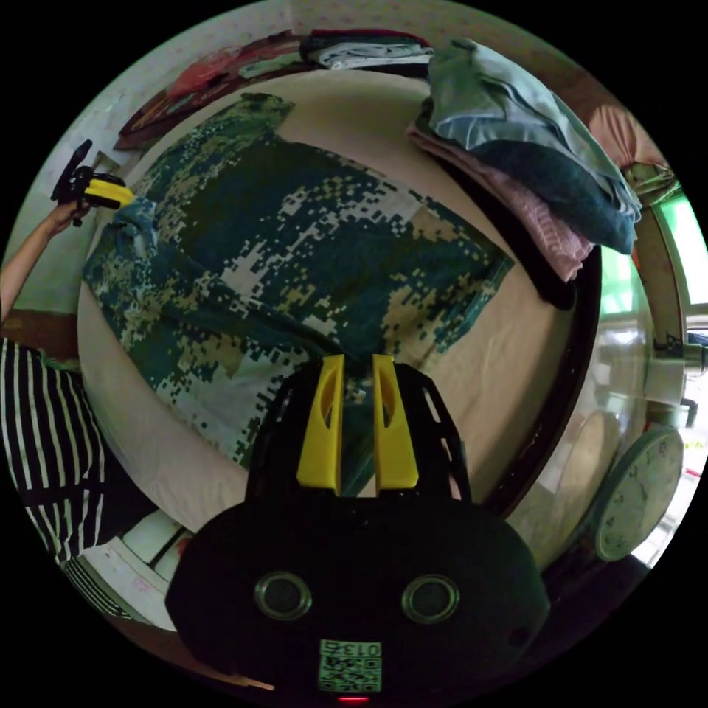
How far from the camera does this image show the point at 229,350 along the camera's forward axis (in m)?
0.207

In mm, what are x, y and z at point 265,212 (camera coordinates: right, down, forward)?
(-112, -184, 203)

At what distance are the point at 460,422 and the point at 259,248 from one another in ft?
1.028

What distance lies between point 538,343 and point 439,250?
0.189 metres

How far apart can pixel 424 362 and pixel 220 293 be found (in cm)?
24.2

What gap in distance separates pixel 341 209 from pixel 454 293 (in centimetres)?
16.3

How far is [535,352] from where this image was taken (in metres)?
0.219

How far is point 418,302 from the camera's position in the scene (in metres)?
0.208

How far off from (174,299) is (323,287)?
20.5 cm

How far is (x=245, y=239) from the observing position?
0.204 meters

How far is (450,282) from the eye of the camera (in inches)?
8.19

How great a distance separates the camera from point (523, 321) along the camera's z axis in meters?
0.216

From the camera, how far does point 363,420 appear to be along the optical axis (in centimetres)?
20.7

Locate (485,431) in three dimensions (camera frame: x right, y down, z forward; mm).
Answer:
(166, 91, 222)

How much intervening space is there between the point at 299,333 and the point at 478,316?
0.644ft

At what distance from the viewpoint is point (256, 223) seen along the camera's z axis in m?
0.203

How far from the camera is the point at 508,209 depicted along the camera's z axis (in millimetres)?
185

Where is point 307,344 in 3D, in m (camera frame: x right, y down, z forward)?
(-0.050, -0.017, 0.207)
